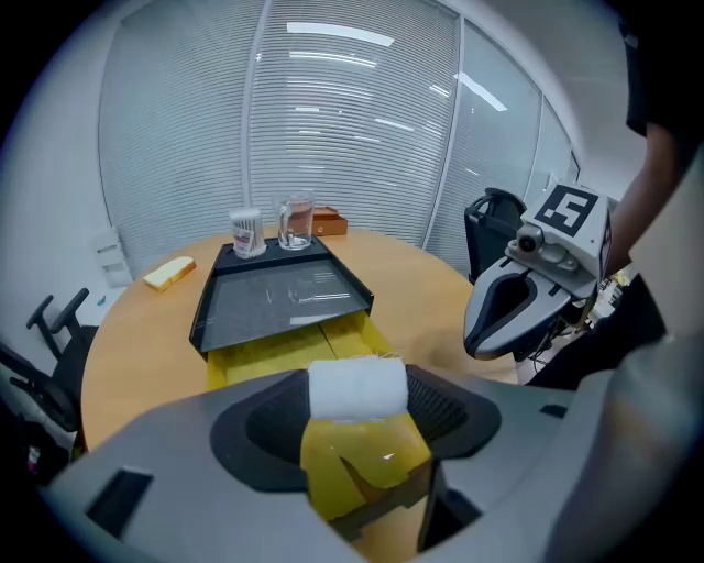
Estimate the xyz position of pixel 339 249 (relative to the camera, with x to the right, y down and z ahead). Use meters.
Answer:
(-0.046, -0.106, 0.513)

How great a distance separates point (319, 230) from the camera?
59.4cm

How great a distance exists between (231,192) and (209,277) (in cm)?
76.4

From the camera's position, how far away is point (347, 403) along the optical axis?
0.263 feet

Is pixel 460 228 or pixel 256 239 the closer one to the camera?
pixel 256 239

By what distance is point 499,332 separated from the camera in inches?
4.43

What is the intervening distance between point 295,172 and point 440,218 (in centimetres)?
94.2

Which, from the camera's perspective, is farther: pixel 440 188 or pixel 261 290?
pixel 440 188

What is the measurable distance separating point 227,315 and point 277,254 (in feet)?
0.460

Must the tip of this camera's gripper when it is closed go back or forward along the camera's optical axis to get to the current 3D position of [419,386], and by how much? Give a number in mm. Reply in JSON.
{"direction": "back", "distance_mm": 38}

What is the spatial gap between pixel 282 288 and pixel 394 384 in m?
0.190

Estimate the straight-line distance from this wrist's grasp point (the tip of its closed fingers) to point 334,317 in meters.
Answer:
0.086

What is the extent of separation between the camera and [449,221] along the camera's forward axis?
1.047 m

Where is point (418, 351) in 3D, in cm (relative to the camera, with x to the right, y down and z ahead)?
(9.7, 10.3, 22.9)

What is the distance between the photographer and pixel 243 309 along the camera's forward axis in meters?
0.178

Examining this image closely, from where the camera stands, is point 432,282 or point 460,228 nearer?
point 432,282

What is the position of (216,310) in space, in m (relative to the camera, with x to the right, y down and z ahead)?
(-0.168, 0.034, 0.166)

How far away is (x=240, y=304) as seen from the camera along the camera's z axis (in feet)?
0.605

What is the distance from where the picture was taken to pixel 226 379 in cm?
14.5

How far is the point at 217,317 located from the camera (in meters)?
0.160

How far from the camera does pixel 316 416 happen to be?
0.080 m

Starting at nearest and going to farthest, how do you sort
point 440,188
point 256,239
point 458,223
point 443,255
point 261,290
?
point 261,290, point 256,239, point 440,188, point 458,223, point 443,255

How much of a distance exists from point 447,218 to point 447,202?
0.359 feet

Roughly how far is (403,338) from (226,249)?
35.8cm

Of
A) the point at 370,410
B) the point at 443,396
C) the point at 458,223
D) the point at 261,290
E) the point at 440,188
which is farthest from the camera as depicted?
the point at 458,223

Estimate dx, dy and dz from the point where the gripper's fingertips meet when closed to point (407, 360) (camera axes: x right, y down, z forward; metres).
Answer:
(0.068, 0.056, 0.106)

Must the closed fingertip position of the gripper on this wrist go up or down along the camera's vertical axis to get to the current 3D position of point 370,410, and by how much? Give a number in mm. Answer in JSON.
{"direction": "down", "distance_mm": 19}
